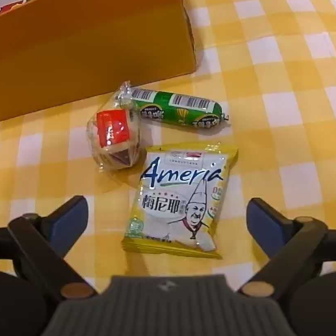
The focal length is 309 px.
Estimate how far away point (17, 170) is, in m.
0.26
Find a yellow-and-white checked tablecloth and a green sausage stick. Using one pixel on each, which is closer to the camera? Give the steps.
Yellow-and-white checked tablecloth: at (296, 57), depth ~ 25.6 cm
Green sausage stick: at (179, 109), depth ~ 23.1 cm
Comparison: 23.1 < 25.6
Answer: green sausage stick
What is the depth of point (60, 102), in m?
0.28
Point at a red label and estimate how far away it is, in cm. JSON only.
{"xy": [113, 138], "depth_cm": 20.6}
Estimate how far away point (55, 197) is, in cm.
24.1
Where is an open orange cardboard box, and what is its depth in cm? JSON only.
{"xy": [58, 57], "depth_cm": 23.2}
